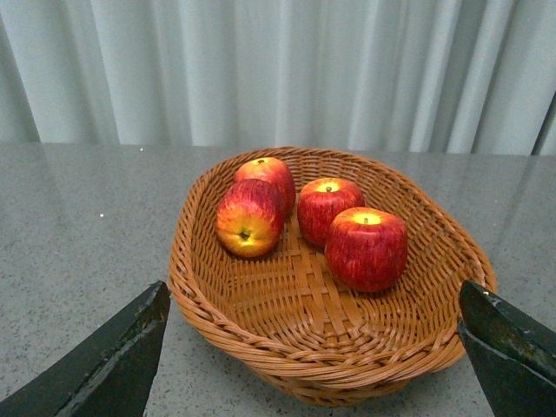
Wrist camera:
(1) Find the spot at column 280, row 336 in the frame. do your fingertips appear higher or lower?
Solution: Higher.
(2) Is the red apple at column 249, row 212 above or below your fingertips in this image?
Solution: Above.
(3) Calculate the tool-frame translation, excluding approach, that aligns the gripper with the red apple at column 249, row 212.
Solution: 1.3 in left; 3.4 in down.
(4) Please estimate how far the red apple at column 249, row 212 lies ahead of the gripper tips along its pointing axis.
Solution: 7.6 in.
